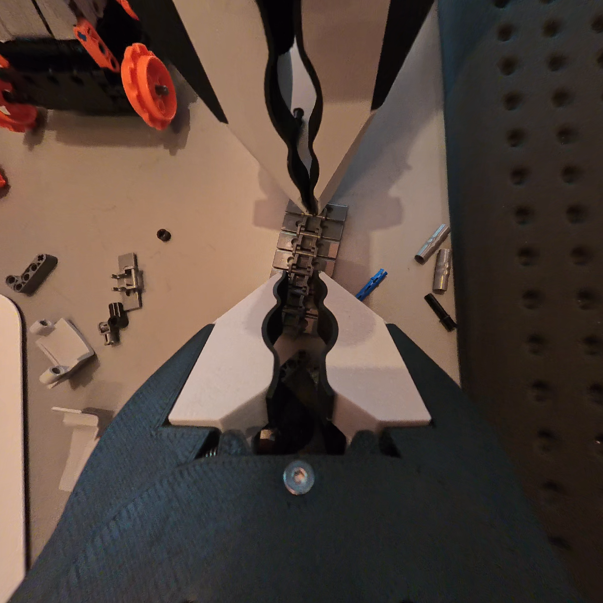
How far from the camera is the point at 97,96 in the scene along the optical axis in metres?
0.162

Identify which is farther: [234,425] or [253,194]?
[253,194]

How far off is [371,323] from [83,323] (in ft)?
0.614

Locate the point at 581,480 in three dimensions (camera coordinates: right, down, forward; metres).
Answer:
(0.123, 0.079, 0.111)

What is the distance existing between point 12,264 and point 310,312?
216mm

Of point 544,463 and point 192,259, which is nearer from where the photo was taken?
point 544,463

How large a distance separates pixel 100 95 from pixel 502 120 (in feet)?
0.789

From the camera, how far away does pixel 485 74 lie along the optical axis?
0.142 metres

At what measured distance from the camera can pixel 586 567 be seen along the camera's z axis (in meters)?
0.107

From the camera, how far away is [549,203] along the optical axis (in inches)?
5.07

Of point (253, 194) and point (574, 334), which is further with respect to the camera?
point (253, 194)

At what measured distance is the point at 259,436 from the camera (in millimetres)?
146

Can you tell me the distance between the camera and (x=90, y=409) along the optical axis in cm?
16.1

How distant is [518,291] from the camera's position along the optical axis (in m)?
0.126

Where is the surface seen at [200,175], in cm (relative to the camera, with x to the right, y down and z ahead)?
(-6.9, -8.7, 17.5)

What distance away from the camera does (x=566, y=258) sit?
124 millimetres

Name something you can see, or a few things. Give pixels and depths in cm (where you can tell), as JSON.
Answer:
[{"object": "grey linked track chain", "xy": [309, 241]}, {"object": "black pin", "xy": [440, 310], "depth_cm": 14.2}, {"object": "blue pin", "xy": [372, 284], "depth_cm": 14.8}, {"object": "dark perforated board", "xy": [538, 228], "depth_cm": 12.8}, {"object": "black beam", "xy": [94, 86], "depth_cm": 15.6}, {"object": "beige table", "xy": [196, 196], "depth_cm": 17.3}]

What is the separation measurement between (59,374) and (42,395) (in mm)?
42
